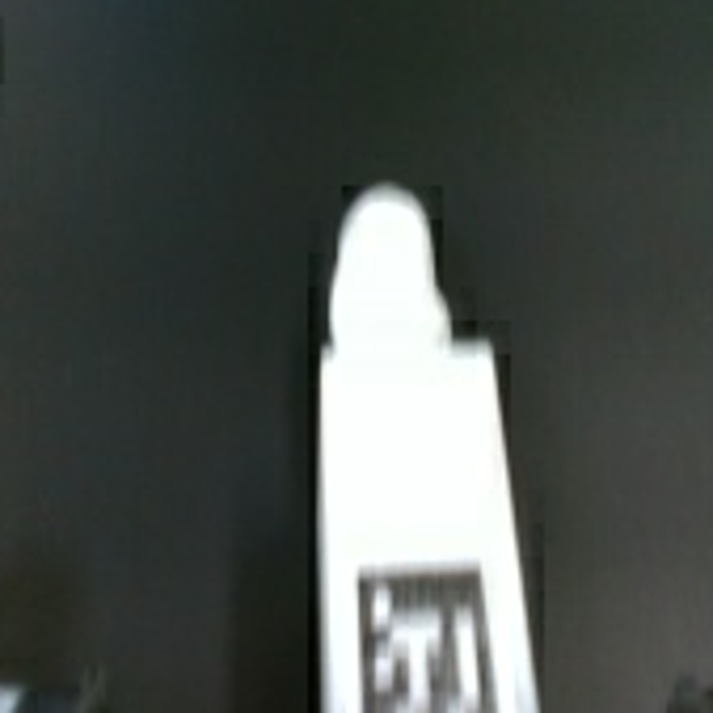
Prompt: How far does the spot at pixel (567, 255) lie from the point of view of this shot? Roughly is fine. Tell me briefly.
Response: The distance from the camera to the spot at pixel (567, 255) is 7 inches.

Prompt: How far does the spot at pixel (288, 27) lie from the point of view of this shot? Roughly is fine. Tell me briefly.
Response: The distance from the camera to the spot at pixel (288, 27) is 8 inches.

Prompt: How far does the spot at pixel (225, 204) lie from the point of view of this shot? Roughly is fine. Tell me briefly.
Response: The distance from the camera to the spot at pixel (225, 204) is 7 inches.

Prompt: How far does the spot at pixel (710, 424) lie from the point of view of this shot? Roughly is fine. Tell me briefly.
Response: The distance from the camera to the spot at pixel (710, 424) is 6 inches.

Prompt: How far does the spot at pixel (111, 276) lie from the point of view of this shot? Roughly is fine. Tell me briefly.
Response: The distance from the camera to the spot at pixel (111, 276) is 6 inches.

